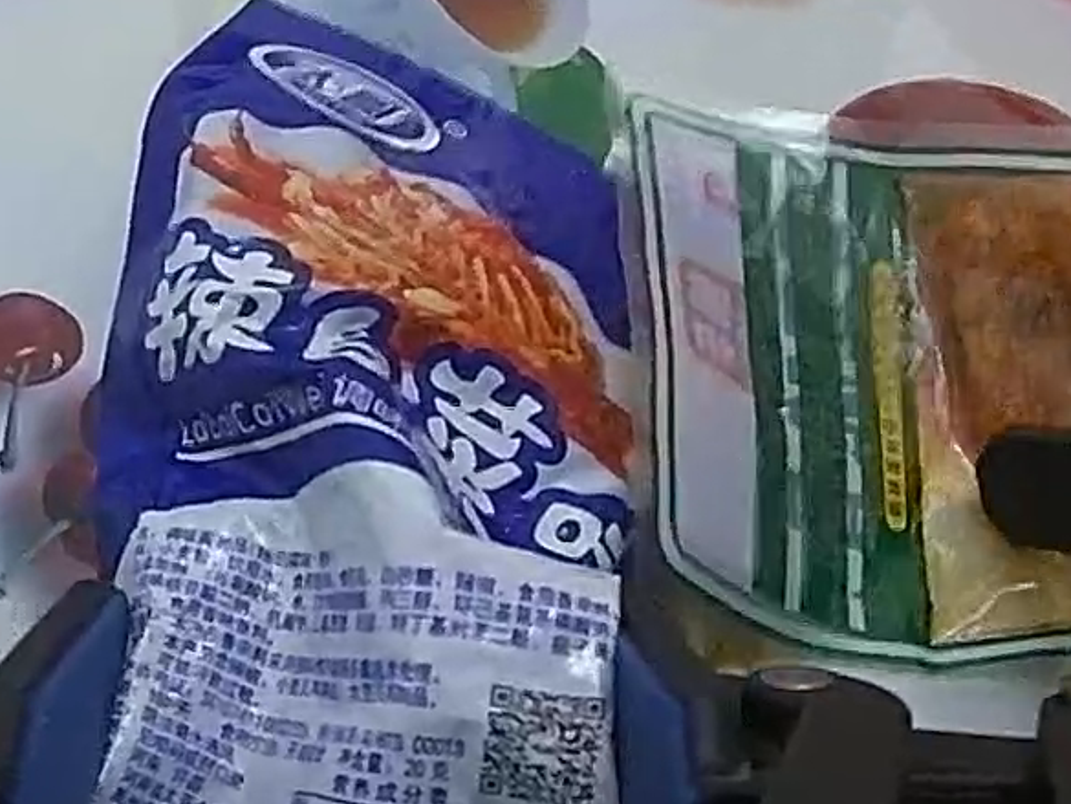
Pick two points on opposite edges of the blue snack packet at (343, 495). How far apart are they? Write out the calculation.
Physical size ≈ 6.4 cm
Edge pixels: (97, 495), (625, 495)
Size in pixels = 625 − 97 = 528 px
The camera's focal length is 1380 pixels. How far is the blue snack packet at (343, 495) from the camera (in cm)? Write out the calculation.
Depth = focal length × physical size / size in pixels = 1380 × 6.4 / 528 = 16.7 cm
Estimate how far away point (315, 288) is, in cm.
17.0
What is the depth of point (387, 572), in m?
0.144
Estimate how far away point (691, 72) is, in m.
0.270
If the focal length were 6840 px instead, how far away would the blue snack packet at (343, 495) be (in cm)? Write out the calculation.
Depth = focal length × physical size / size in pixels = 6840 × 6.4 / 528 = 82.9 cm
